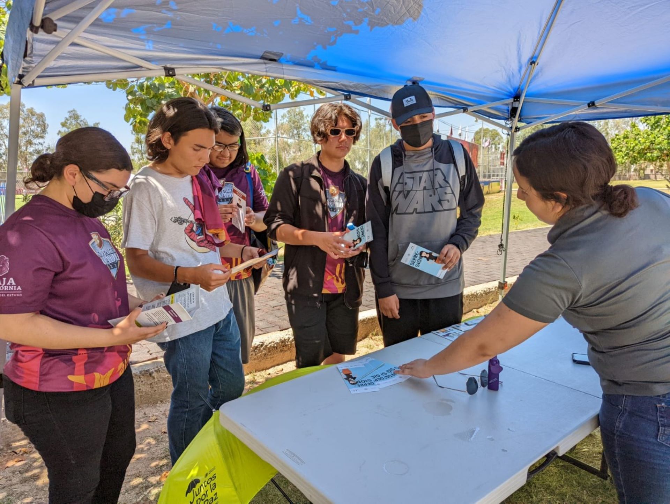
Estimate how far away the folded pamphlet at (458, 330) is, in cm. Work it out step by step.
Opposite edges: (435, 334), (484, 316)
Physical span ≈ 28.6 cm
Span in pixels = √((484 - 435)² + (334 - 316)²) = 52 px
Focal length ≈ 420 px
Distance = focal length × physical span / span in pixels = 420 × 28.6 / 52 = 231.0 cm
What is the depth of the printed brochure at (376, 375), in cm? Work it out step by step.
Opposite edges: (336, 365), (407, 377)
Physical span ≈ 30.6 cm
Span in pixels = √((407 - 336)² + (377 - 365)²) = 72 px
Distance = focal length × physical span / span in pixels = 420 × 30.6 / 72 = 178.5 cm
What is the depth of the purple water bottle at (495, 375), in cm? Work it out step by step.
Opposite edges: (495, 356), (493, 390)
Physical span ≈ 13.9 cm
Span in pixels = √((495 - 493)² + (390 - 356)²) = 34 px
Distance = focal length × physical span / span in pixels = 420 × 13.9 / 34 = 171.7 cm
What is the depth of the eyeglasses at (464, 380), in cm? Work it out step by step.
Opposite edges: (436, 384), (488, 377)
Physical span ≈ 20.3 cm
Span in pixels = √((488 - 436)² + (384 - 377)²) = 52 px
Distance = focal length × physical span / span in pixels = 420 × 20.3 / 52 = 164.0 cm
